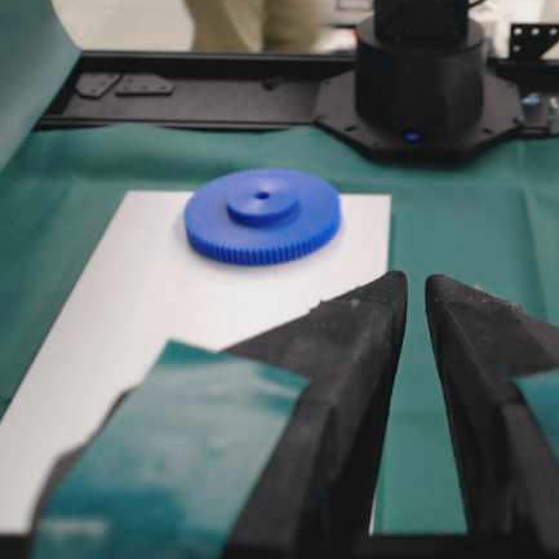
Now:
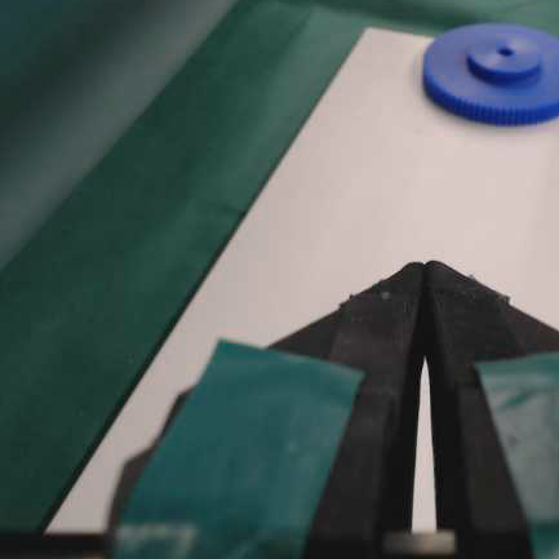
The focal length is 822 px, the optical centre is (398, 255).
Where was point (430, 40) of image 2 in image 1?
[190, 195]
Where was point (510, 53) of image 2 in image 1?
[267, 196]
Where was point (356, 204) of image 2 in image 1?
[128, 368]
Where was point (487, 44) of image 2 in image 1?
[244, 190]
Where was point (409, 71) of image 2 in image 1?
[173, 227]
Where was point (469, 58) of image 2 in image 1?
[228, 207]
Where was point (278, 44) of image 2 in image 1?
[38, 221]
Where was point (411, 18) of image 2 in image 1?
[172, 176]
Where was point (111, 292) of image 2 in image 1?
out of view
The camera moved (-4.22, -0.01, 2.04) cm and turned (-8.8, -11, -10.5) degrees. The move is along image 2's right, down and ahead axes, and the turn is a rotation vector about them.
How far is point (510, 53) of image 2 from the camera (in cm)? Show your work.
Match in image 1: (267, 196)
Lens distortion: small
With the camera's turn undone = (267, 196) rotated by (8.8, 11, 10.5) degrees = (449, 59)
Parallax in x = 449 - 510 = -61 px
Pixels from centre = 449 - 398 = 51 px
Depth = (focal length * move right - pixels from centre * move ahead) / parallax = (822 * (-4.22) - 51 * 2.04) / (-61) = (-3468.84 - 104.04) / (-61) = -3572.88 / (-61) = 58.6 cm
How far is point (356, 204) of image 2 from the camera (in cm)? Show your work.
Match in image 1: (128, 368)
Lens distortion: small
With the camera's turn undone = (128, 368) rotated by (8.8, 11, 10.5) degrees = (291, 205)
Parallax in x = 291 - 356 = -65 px
Pixels from centre = 291 - 398 = -107 px
Depth = (focal length * move right - pixels from centre * move ahead) / parallax = (822 * (-4.22) - (-107) * 2.04) / (-65) = (-3468.84 - (-218.28)) / (-65) = -3250.56 / (-65) = 50.0 cm
